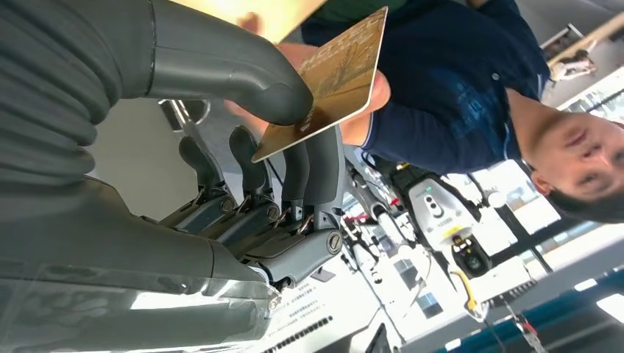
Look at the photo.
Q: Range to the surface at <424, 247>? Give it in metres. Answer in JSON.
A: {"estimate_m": 1.60}
